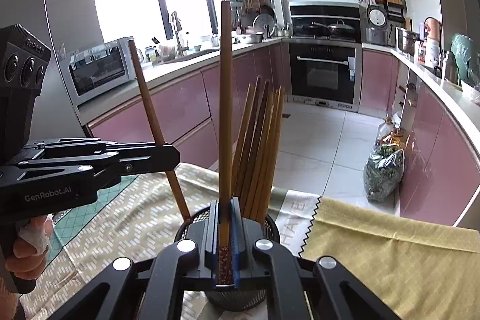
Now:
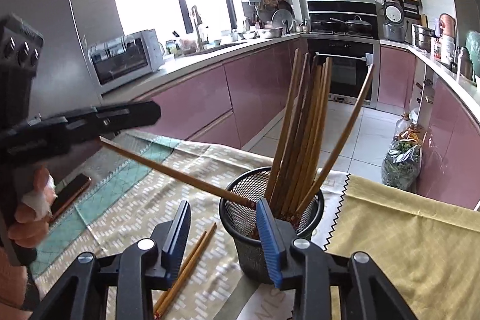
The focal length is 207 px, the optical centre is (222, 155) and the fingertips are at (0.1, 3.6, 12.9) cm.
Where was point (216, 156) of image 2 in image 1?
[185, 177]
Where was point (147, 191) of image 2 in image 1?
[118, 213]
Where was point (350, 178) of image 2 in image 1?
[321, 201]
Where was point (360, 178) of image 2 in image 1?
[332, 200]
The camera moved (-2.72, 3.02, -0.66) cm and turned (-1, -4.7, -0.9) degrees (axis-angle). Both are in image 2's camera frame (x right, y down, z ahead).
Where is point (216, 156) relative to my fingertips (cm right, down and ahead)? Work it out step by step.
In image 1: (185, 177)
Lens distortion: small
With the camera's turn undone = (185, 177) rotated by (1, 4.7, 0.9) degrees = (202, 173)
Shift in y = 173 - 156 = 17 px
Pixels from centre = 173 - 155 = 18 px
Depth = (focal length * move down - pixels from centre * move ahead) / shift = (207 * 3.02 - 18 * (-0.66)) / 17 = (625.14 - (-11.88)) / 17 = 637.02 / 17 = 37.5 cm
Right of the camera = (x - centre x) * depth / focal length = (216 - 222) * 37.5 / 207 = -1.1 cm
Down from the camera = (y - centre y) * depth / focal length = (156 - 155) * 37.5 / 207 = 0.2 cm
From the fingertips = (right, down, depth) - fingertips = (-1.1, 0.2, 37.5) - (0.1, 3.6, 12.9) = (-1.2, -3.4, 24.6) cm
Between the fingers? no
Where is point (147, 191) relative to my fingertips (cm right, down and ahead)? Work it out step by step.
In image 1: (118, 213)
Lens distortion: too large to triangulate
Depth by eye ~ 35.2 cm
Right of the camera ~ -13.4 cm
Down from the camera ~ 6.5 cm
From the fingertips = (right, down, depth) - fingertips = (-13.4, 6.5, 35.2) - (0.1, 3.6, 12.9) = (-13.5, 2.9, 22.3) cm
Between the fingers? no
